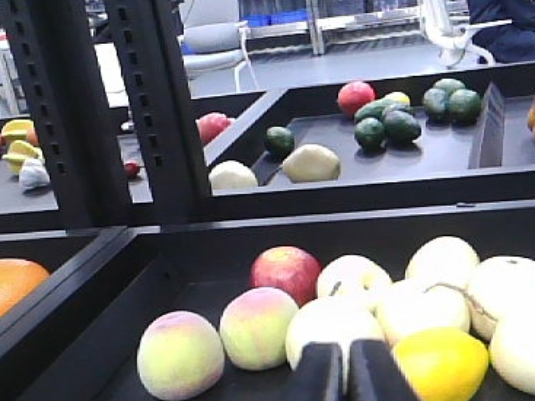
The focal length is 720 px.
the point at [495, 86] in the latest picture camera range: 4.9 ft.
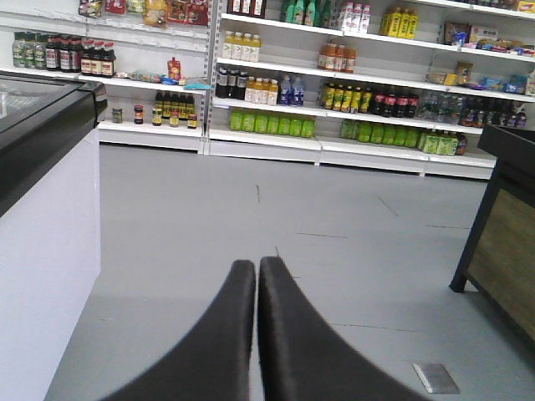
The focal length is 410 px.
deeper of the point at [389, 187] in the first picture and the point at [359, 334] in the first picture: The point at [389, 187] in the first picture.
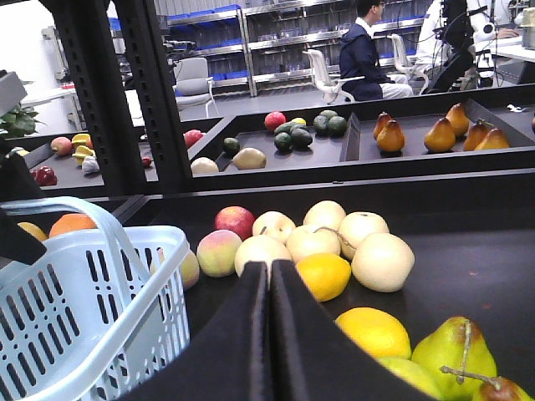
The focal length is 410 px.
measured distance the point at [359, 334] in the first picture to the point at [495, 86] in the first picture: 3.4 ft.
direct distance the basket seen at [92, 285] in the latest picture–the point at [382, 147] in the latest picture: 2.8 ft.
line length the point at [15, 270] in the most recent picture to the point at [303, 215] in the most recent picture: 1.7 ft.
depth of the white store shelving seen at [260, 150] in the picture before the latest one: 10.4 ft.
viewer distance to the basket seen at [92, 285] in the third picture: 1.8 ft.
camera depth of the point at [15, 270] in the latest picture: 1.6 ft.
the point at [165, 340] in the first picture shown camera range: 2.1 ft.
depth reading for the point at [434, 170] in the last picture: 2.9 ft.
